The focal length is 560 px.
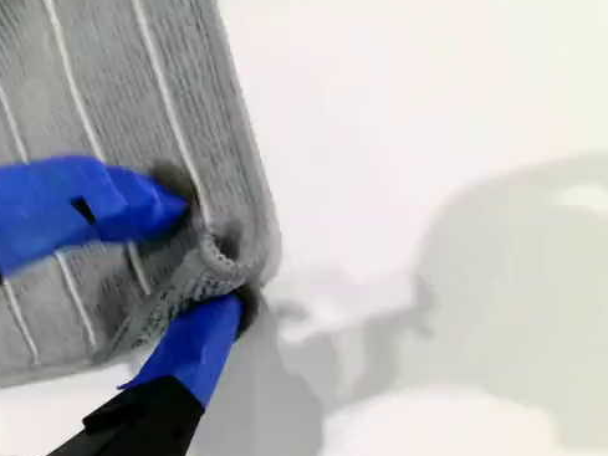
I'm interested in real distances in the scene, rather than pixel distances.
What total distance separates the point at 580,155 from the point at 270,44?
6.9cm

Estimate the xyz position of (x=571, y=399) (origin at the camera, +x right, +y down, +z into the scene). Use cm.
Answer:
(5.7, 3.7, 12.4)

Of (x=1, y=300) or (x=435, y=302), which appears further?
(x=1, y=300)

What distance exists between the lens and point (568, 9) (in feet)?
0.35

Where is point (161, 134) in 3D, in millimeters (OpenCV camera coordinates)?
(-38, -25, 150)

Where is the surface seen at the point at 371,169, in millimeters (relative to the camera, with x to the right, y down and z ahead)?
(15, -13, 128)

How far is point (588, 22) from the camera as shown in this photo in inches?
4.21

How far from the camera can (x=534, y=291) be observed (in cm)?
12.3

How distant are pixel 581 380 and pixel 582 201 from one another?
39mm

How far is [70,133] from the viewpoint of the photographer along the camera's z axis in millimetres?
160

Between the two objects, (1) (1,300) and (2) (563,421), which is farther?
(1) (1,300)

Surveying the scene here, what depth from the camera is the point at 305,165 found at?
0.13 m

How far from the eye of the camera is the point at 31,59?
0.523 ft

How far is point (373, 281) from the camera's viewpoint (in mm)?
135

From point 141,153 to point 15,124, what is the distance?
4.6cm

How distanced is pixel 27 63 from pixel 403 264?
0.12 metres

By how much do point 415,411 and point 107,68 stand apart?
4.72 inches

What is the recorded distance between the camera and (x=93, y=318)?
0.566 feet

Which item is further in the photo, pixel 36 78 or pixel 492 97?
pixel 36 78

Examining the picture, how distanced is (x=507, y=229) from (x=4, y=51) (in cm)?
14.6

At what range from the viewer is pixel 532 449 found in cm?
12.9
